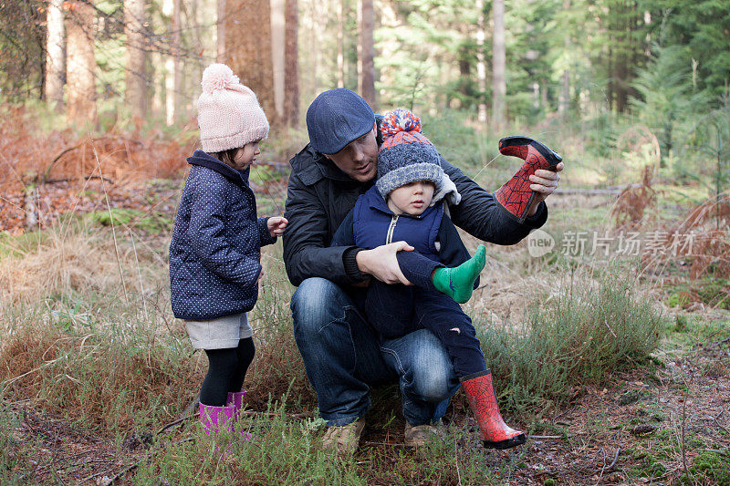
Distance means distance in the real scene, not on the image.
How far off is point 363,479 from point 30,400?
1.70 meters

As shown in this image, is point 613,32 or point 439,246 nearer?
point 439,246

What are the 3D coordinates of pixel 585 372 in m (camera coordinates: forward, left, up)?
(2.89, -1.07, -0.63)

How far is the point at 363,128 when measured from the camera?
7.54 ft

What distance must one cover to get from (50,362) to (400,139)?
1954 mm

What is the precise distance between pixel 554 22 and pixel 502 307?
1385cm

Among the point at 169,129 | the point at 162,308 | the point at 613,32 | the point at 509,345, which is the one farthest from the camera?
the point at 613,32

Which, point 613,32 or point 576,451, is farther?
point 613,32

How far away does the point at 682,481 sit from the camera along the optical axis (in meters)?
2.00

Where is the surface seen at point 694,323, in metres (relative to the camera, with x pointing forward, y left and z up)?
(3.63, -2.02, -0.49)

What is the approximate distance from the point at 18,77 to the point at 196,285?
331 centimetres

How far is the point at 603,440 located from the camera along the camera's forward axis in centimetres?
240

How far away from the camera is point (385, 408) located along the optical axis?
2.68 metres

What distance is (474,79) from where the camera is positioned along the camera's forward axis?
15.3 m

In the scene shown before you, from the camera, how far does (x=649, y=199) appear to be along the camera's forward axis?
17.0 feet

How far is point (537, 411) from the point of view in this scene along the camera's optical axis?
2.71 m

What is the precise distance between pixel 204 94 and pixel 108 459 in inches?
59.3

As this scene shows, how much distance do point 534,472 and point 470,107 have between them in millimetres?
13283

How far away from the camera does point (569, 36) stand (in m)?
16.0

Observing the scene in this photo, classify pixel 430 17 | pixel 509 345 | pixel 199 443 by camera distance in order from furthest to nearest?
pixel 430 17 > pixel 509 345 > pixel 199 443

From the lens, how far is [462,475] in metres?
2.04

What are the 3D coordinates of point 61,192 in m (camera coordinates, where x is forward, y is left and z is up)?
(6.13, 3.14, 0.52)

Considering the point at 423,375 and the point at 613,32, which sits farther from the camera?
the point at 613,32
